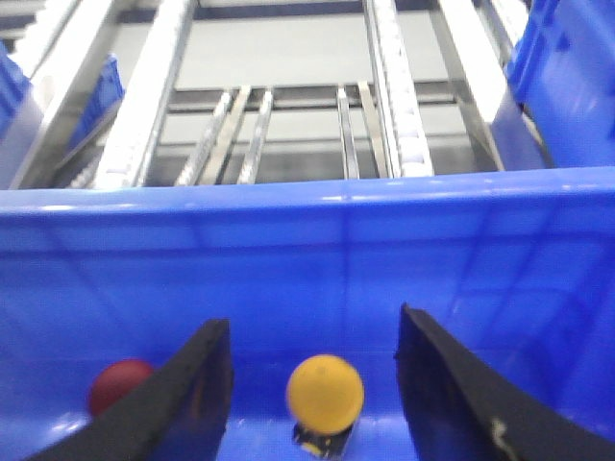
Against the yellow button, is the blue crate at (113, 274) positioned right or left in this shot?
left
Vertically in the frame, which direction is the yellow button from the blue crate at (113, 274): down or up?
down
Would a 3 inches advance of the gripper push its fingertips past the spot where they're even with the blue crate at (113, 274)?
no
